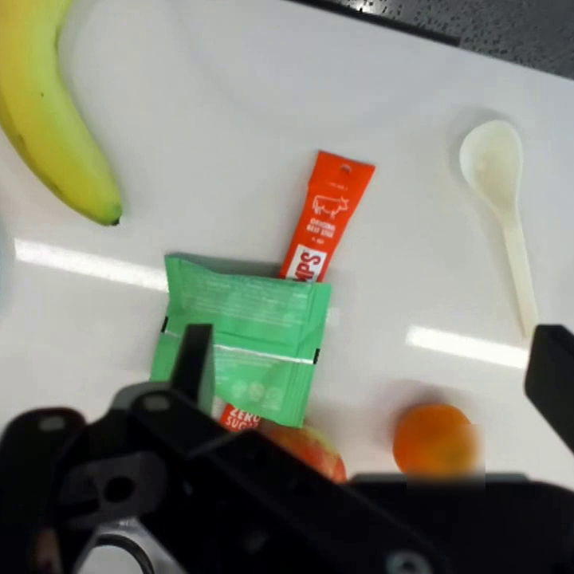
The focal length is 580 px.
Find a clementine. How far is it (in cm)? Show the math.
Location: (432, 437)
Endpoints: (394, 435), (476, 444)
Span in pixels = sqrt((476 - 394)**2 + (444 - 435)**2) = 82 px
Actual span ~ 5.0 cm
Depth = focal length * actual span / span in pixels = 580 * 5.0 / 82 = 35.4 cm
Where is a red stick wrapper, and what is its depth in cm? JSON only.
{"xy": [330, 210], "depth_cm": 34.2}
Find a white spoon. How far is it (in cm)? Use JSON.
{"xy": [501, 191], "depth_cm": 34.7}
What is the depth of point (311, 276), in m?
0.351
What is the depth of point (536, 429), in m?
0.404
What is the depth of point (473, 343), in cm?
38.3
